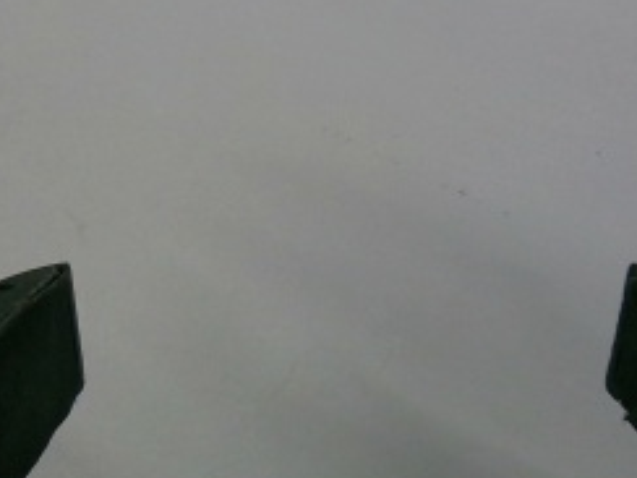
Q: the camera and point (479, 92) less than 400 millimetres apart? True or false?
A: true
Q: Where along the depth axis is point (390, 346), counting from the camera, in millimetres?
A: 145 millimetres
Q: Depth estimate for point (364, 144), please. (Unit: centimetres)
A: 19.1 centimetres
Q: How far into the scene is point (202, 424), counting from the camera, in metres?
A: 0.130 metres
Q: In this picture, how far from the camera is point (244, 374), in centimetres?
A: 13.8 centimetres
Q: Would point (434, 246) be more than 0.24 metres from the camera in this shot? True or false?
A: false
